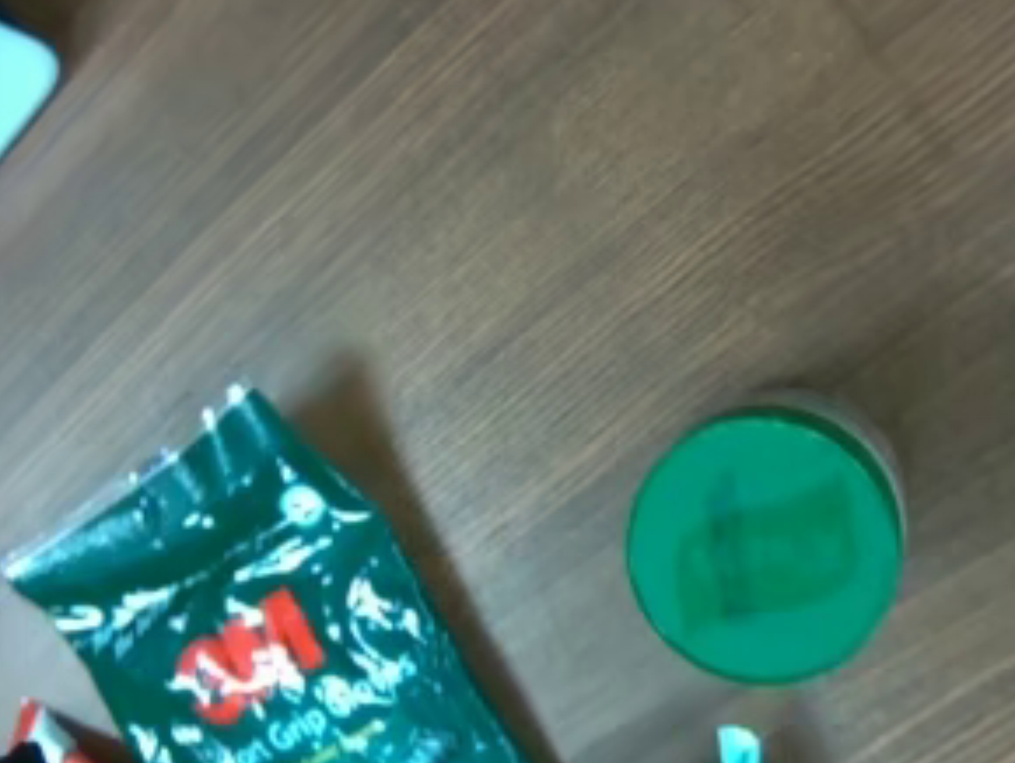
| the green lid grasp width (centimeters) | 6.5 |
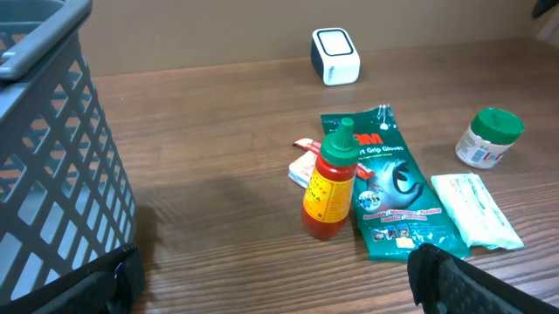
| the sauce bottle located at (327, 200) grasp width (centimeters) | 4.7 |
